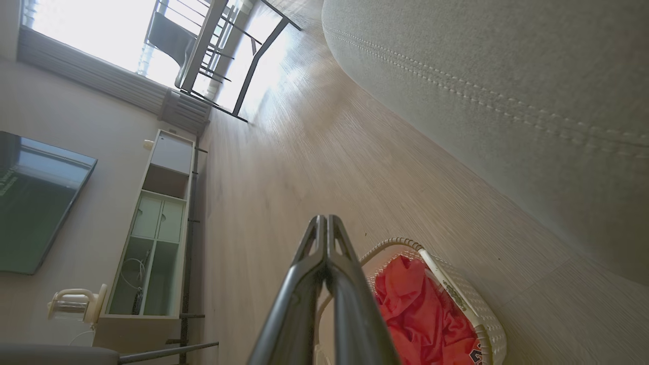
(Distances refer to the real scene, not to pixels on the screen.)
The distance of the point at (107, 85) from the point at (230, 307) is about 11 ft.
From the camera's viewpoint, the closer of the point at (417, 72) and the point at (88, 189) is the point at (417, 72).
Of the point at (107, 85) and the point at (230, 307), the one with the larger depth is the point at (107, 85).
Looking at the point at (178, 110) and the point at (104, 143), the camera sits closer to the point at (104, 143).
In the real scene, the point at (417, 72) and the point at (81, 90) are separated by 13 ft, point to point.
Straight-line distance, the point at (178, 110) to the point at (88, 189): 5 ft.
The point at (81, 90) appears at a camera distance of 9 ft.
